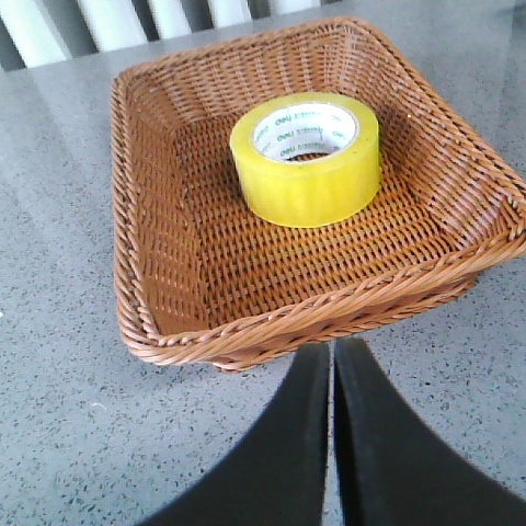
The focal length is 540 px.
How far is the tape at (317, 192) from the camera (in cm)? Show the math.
Physical span ≈ 10.2 cm
Edge pixels: (235, 163), (378, 156)
Span in the image = √((378 - 235)² + (163 - 156)²) = 143 px
Distance = focal length × physical span / span in the image = 540 × 10.2 / 143 = 38.5 cm
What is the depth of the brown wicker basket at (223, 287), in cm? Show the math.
Physical span ≈ 24.0 cm
Edge pixels: (115, 240), (470, 128)
Span in the image = √((470 - 115)² + (240 - 128)²) = 372 px
Distance = focal length × physical span / span in the image = 540 × 24.0 / 372 = 34.8 cm
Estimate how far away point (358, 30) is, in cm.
50.4
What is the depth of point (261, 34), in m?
0.51
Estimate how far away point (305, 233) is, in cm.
39.2
